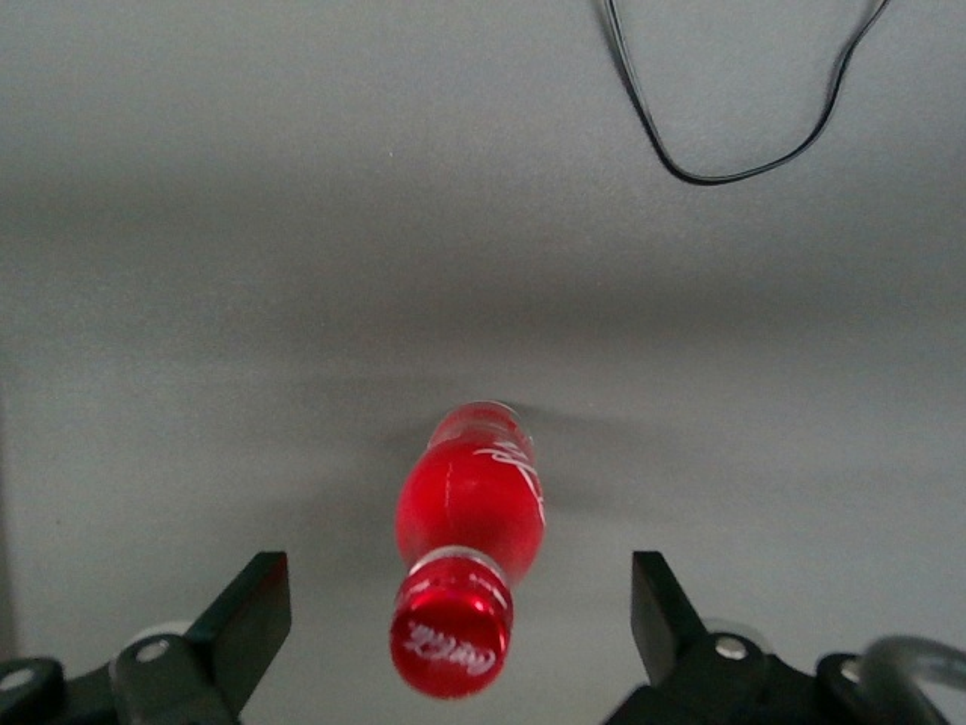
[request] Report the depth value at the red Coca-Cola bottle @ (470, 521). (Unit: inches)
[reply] about 6.3 inches
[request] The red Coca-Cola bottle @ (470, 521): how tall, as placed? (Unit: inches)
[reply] about 7.0 inches
